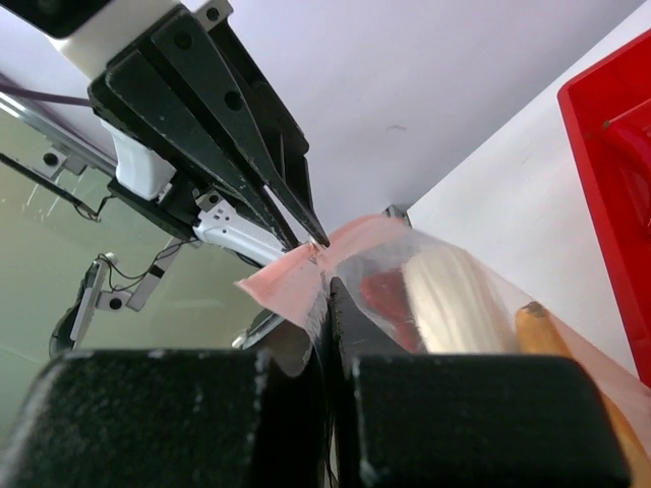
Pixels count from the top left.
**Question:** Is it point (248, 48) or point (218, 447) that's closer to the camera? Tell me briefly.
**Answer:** Checking point (248, 48) against point (218, 447), the one with less depth is point (218, 447).

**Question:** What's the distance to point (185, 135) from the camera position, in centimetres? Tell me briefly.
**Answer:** Looking through the camera, point (185, 135) is about 19.0 cm away.

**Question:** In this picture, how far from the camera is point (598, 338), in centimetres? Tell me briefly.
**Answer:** Point (598, 338) lies at roughly 36.3 cm from the camera.

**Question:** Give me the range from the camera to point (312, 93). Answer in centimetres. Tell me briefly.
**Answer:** The distance between the lens and point (312, 93) is 71.4 cm.

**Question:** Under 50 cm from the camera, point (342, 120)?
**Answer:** No

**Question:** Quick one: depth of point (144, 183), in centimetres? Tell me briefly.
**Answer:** Along the camera's viewing axis, point (144, 183) is 46.5 cm out.

